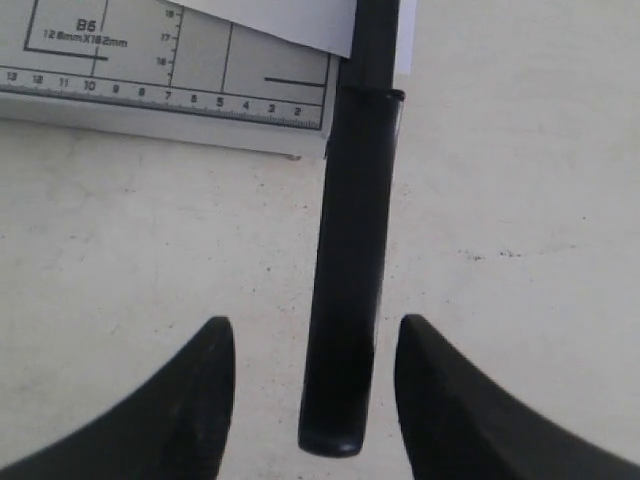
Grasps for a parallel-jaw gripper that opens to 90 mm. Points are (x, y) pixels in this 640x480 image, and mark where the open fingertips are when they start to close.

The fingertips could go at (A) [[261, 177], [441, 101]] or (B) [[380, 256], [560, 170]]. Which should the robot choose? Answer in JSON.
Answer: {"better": "A", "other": "finger_hits_object"}

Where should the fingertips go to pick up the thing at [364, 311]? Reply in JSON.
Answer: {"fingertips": [[281, 260], [409, 276]]}

